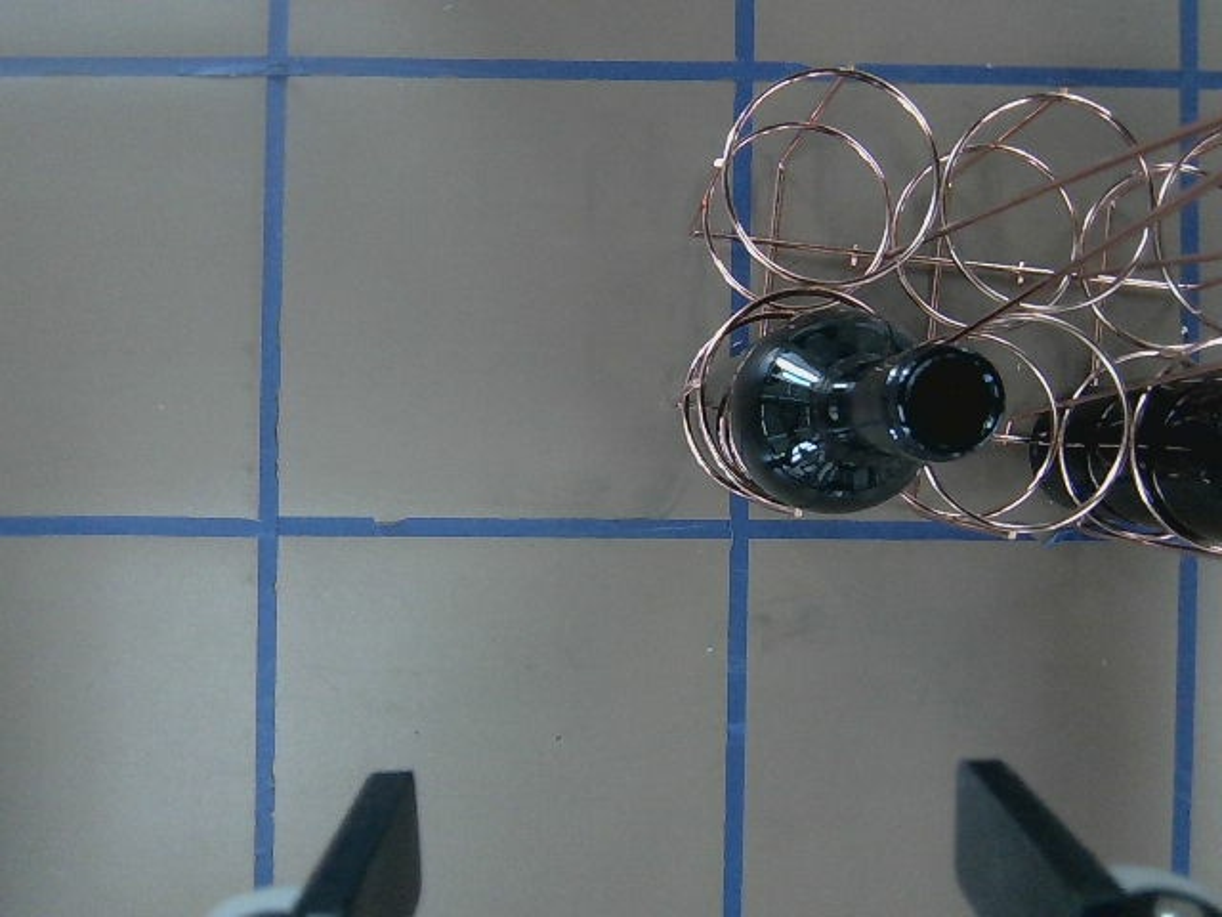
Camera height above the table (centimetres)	46.1
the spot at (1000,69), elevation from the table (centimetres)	0.0
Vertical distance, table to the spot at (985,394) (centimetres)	25.5
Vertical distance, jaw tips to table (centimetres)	30.1
